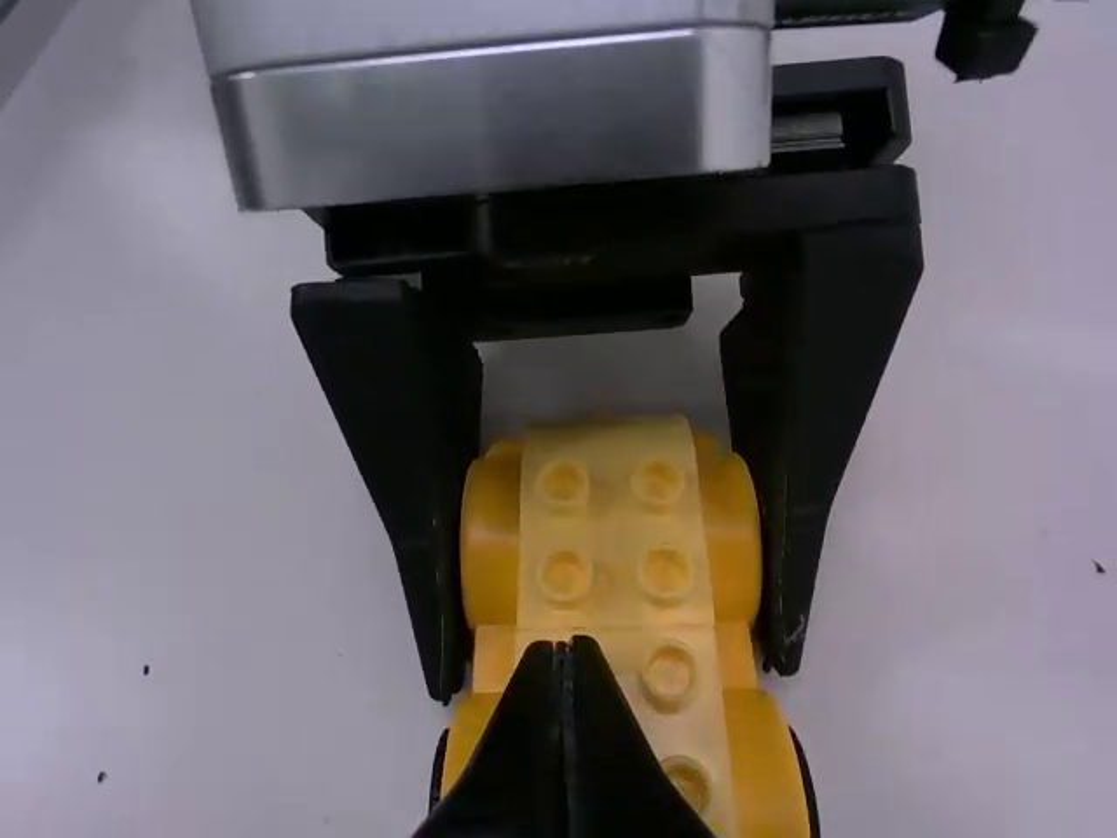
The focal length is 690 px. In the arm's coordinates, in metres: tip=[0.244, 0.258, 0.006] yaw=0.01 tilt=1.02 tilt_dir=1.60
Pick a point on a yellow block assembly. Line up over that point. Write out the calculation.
Yellow block assembly: pixel (611, 531)
Where the gripper would land: (573, 731)
Offset right in the image ~ 0.008 m
Offset up in the image ~ 0.026 m
Image right, in the arm's axes = (cos(yaw), sin(yaw)) = (cos(0.01), sin(0.01)) = (1.000, 0.010)
Image up, in the arm's axes = (-sin(yaw), cos(yaw)) = (-0.010, 1.000)
Move = offset right * image right + offset up * image up = 0.008 * (1.000, 0.010) + 0.026 * (-0.010, 1.000) = (0.008, 0.026) m
New position = tip + move = (0.244, 0.258) + (0.008, 0.026) = (0.252, 0.284) m
Distance to move = sqrt(0.008**2 + 0.026**2) = 0.027 m
Lined up already (within 0.02 m)? 0.027 >= 0.02, so no
